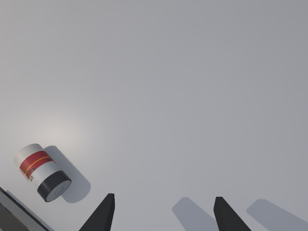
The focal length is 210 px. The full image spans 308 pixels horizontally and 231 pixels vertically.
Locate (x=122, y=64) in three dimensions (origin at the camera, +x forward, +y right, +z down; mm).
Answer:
(211, -32, -53)

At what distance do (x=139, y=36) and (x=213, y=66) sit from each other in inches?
3.22

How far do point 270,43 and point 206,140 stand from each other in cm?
10.4

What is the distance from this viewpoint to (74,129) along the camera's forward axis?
208mm

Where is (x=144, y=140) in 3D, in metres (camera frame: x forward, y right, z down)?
(0.191, -0.009, 0.023)

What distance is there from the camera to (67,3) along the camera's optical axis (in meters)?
0.24

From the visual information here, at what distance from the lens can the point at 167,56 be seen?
202 mm

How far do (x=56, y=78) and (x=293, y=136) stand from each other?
234 mm

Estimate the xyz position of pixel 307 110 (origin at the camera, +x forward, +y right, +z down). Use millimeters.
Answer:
(167, 124, -4)

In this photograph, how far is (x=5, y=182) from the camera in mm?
214

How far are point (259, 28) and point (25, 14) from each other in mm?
268

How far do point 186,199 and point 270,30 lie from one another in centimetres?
16.6

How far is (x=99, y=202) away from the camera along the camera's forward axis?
0.19 metres

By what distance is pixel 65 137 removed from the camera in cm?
20.9

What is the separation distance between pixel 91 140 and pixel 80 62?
0.09 m

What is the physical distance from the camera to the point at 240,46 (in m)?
0.19

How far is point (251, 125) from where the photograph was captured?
0.571ft

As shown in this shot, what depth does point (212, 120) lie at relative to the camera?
18.1 cm

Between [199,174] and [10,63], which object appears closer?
[199,174]
